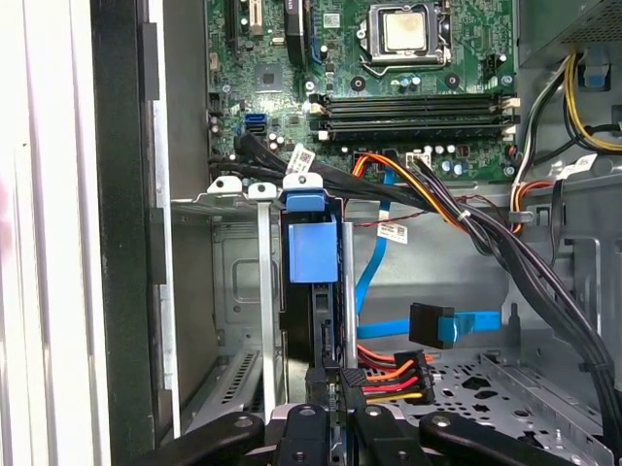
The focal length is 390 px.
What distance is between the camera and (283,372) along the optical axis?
177mm

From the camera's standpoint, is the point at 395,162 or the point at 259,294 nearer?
the point at 395,162

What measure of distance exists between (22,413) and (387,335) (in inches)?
13.24

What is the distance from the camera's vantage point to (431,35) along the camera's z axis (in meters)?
0.302

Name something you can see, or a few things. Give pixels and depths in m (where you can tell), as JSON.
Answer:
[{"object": "disk", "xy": [313, 291], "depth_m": 0.175}, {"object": "blue cable", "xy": [432, 326]}, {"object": "power plug", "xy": [423, 378], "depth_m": 0.176}, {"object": "cage", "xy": [233, 198], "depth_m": 0.176}]

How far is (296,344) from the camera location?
0.176 meters

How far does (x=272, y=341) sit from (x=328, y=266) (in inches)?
1.68

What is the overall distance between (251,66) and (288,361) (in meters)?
0.239

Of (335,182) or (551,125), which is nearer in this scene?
(335,182)

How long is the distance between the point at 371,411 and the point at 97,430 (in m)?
0.330

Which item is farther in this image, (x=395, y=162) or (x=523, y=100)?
(x=523, y=100)

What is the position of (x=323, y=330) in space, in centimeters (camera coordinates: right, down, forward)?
(0.6, 4.2, 17.7)

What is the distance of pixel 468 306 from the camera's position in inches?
12.92

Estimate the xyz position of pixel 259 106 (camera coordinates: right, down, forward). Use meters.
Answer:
(-0.040, -0.106, 0.309)

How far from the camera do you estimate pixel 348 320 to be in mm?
181

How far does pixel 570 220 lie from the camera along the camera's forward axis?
24.8 cm

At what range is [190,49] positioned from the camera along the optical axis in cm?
26.8

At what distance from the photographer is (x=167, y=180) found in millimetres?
161
